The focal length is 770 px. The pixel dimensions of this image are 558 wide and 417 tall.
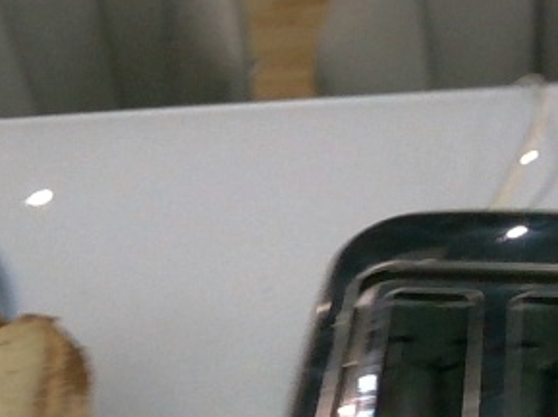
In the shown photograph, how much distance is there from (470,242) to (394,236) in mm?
34

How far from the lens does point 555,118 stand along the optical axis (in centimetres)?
70.2

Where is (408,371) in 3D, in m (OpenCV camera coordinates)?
(0.054, 0.069, 0.320)

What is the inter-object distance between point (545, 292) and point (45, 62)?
89.5 cm

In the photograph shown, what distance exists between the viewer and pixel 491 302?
323 mm

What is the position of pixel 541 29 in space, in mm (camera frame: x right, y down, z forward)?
(295, -198, 911)

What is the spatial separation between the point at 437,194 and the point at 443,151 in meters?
0.056

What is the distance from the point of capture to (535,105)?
721 millimetres

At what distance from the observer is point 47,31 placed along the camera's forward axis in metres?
1.046

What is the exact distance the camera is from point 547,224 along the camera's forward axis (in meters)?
0.349

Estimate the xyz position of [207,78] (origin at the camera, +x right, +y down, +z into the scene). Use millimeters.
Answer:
(-85, -150, 926)

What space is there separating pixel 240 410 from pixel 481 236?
0.816ft

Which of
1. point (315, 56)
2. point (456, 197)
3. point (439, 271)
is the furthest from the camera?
point (315, 56)

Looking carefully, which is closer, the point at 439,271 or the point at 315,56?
the point at 439,271

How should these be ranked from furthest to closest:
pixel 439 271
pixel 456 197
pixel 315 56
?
1. pixel 315 56
2. pixel 456 197
3. pixel 439 271

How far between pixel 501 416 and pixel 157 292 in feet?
1.287

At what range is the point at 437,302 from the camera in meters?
0.333

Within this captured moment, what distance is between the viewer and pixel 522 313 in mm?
325

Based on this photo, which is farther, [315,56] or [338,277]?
[315,56]

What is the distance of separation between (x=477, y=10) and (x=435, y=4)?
0.049 metres

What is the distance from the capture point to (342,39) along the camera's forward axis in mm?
843

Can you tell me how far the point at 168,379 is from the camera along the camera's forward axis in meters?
0.558
